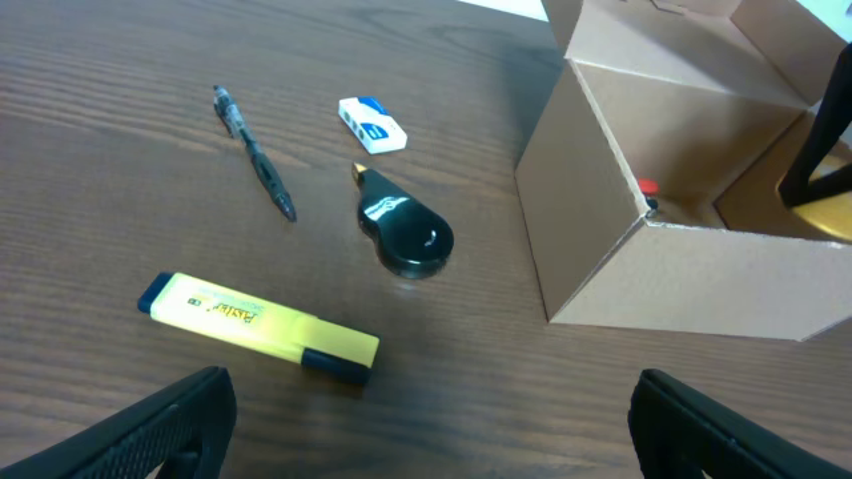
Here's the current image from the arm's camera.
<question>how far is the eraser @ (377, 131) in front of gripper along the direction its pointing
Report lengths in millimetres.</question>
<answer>247 millimetres.</answer>
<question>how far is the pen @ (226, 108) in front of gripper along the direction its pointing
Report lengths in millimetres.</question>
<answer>246 millimetres.</answer>
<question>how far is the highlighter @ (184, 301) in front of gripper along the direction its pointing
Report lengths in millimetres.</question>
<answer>101 millimetres.</answer>
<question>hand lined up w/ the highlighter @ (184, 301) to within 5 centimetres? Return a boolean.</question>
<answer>False</answer>
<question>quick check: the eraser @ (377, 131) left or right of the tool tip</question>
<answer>Left.</answer>
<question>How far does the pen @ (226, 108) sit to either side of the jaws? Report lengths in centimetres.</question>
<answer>Left 14.5 centimetres.</answer>
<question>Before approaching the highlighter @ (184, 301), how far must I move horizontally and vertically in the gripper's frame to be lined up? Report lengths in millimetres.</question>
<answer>Left 117 millimetres, down 45 millimetres.</answer>
